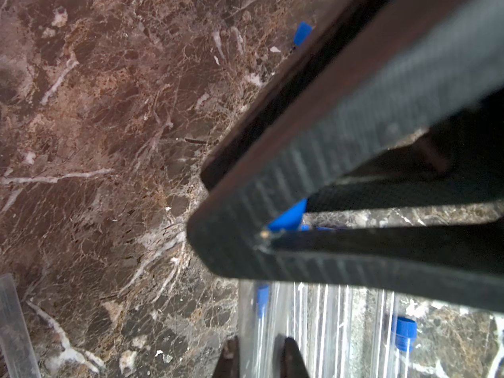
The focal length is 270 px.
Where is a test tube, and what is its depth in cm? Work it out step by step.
Location: (18, 353)
Edges: (7, 367), (36, 358)
Size in the image = sqrt((36 - 7)^2 + (367 - 358)^2) = 30 px
Real size ≈ 2.1 cm
Depth = focal length * real size / size in the image = 270 * 2.1 / 30 = 18.9 cm
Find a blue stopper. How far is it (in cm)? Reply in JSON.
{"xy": [404, 324], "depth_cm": 19.6}
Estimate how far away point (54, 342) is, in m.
0.193
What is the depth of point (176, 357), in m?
0.196
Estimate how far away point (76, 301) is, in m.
0.196
